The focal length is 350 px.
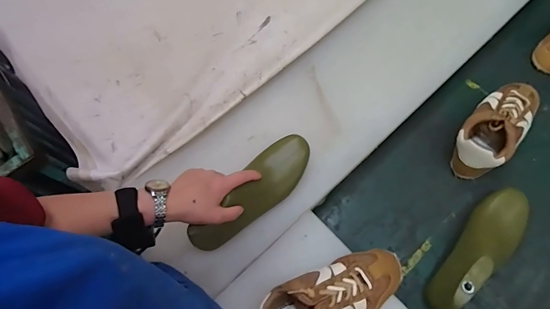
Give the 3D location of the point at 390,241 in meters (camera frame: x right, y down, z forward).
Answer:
(0.197, 0.148, 0.588)

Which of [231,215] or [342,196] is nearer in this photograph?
[231,215]

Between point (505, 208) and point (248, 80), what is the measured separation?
0.49 meters

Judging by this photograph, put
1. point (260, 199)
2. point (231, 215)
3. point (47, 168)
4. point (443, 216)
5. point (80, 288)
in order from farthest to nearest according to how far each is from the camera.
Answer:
point (47, 168) > point (443, 216) > point (260, 199) > point (231, 215) > point (80, 288)

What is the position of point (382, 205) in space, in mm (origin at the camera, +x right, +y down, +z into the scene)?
(193, 91, 620)

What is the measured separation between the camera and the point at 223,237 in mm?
531

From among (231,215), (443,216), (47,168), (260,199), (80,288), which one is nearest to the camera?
(80,288)

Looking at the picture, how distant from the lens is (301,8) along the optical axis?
717mm

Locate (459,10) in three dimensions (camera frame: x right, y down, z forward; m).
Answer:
(0.377, -0.295, 0.706)

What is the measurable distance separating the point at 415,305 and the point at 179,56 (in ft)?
2.06

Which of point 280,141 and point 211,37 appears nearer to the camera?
point 280,141

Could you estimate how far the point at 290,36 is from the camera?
2.292ft

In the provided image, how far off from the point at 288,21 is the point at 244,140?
278 millimetres

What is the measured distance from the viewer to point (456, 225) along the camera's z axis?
58.5 cm

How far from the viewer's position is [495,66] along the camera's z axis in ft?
2.28

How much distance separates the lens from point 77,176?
0.57 meters

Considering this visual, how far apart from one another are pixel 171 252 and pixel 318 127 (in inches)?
12.59

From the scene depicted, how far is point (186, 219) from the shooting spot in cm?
45.3

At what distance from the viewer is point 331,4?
710mm

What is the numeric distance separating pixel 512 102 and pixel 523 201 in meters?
0.18

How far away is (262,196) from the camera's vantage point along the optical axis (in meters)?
0.54

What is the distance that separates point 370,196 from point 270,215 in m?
0.19

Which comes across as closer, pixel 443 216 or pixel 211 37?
pixel 443 216
